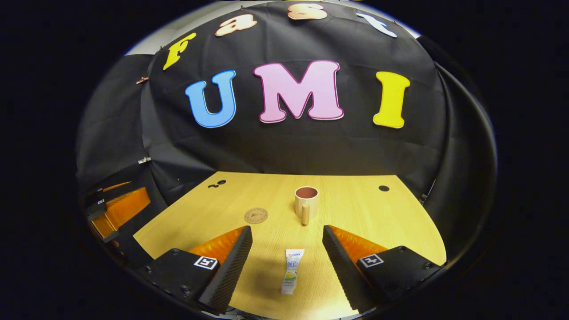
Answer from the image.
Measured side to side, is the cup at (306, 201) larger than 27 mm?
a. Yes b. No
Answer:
a
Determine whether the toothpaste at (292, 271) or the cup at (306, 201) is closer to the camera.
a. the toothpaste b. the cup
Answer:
a
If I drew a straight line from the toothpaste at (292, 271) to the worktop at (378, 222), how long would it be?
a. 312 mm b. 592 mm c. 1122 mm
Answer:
a
